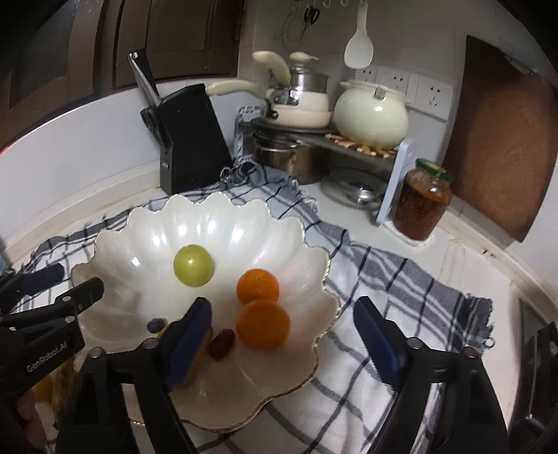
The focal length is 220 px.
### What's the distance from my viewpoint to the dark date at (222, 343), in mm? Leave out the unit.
173

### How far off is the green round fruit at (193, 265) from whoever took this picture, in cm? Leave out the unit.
22.1

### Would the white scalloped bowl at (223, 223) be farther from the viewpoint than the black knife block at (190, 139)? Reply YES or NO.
NO

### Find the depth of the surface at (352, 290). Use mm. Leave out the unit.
262

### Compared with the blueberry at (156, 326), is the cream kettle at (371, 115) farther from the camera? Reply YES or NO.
YES

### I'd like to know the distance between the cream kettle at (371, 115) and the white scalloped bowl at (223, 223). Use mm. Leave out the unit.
319

